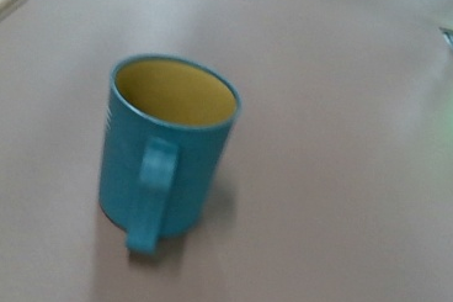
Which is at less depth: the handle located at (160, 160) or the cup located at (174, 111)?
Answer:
That would be the handle.
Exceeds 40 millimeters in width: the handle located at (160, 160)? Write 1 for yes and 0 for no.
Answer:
0
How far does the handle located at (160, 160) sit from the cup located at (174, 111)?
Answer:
I'd say 8 centimeters.
